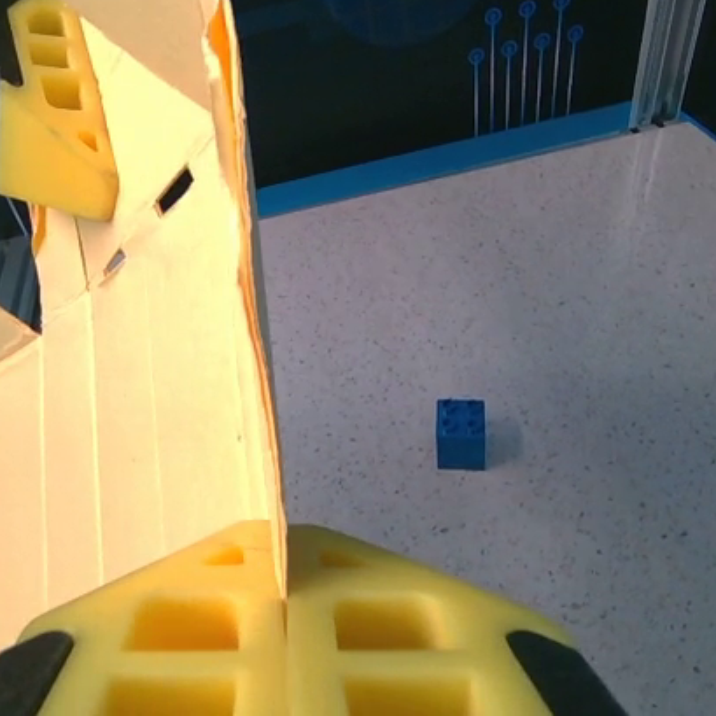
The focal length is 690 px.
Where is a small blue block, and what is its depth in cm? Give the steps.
Position in the image: (461, 433)
Opposite edges: (463, 398), (463, 470)
Apparent size = 470 - 398 = 72 px
Real size ≈ 5.0 cm
Distance = focal length × real size / apparent size = 690 × 5.0 / 72 = 47.9 cm
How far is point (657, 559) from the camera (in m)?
0.404
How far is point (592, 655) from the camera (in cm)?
37.3
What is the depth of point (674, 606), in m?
0.383
